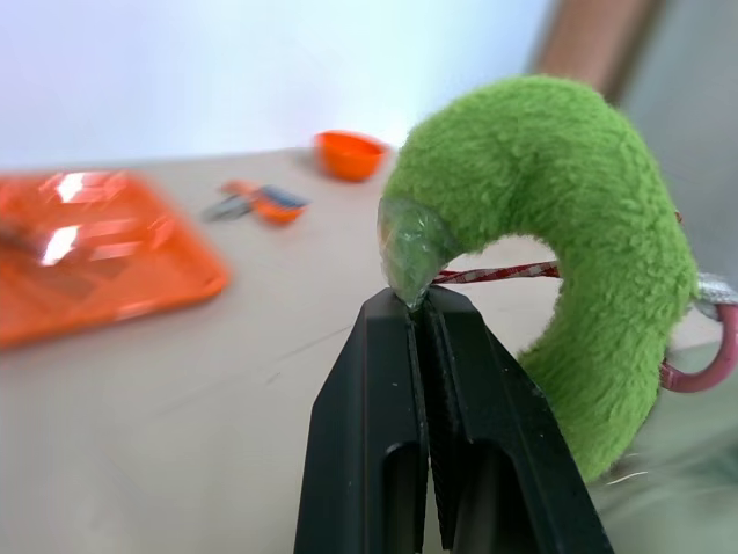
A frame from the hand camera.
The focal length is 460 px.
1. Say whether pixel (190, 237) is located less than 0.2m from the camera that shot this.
no
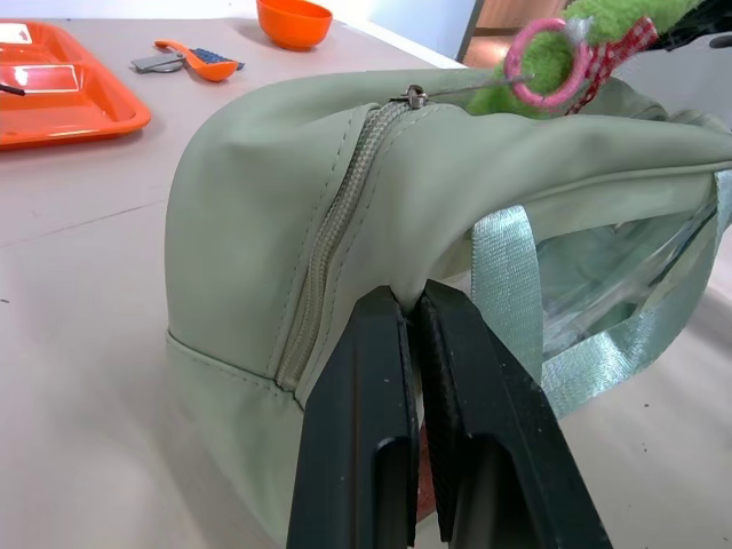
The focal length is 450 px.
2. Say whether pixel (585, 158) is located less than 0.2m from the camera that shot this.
yes
